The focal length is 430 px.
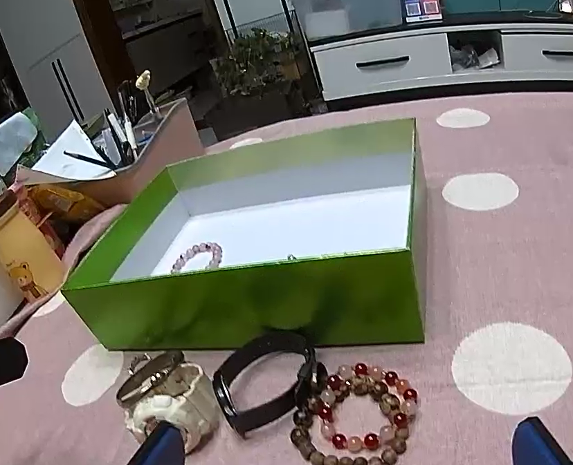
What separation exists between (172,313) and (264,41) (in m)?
1.96

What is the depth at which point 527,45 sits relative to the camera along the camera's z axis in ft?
4.99

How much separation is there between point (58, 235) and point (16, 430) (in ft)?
1.17

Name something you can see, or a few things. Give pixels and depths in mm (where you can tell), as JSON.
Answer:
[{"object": "green box", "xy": [254, 307], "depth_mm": 266}, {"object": "pink bead bracelet", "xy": [198, 257]}, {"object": "cream watch", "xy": [171, 401], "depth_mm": 228}, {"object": "black watch", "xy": [264, 383], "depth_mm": 265}]

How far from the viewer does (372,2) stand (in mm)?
1663

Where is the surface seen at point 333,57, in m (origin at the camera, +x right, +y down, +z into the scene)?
(0.185, -0.807, 1.823)

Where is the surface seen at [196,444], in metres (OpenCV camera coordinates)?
(-0.059, 0.125, 0.232)

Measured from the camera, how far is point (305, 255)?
36.6 cm

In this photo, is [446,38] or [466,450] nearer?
[466,450]

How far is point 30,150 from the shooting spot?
0.70 m

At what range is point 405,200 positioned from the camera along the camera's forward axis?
39.0 centimetres

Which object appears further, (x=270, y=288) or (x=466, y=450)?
(x=270, y=288)

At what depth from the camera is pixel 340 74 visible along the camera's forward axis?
186.6 centimetres

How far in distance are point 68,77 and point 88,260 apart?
111.06 inches

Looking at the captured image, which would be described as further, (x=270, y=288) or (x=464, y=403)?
(x=270, y=288)

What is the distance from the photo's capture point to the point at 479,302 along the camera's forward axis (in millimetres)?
262

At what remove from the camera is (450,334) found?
249 mm

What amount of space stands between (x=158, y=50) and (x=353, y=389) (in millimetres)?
3643
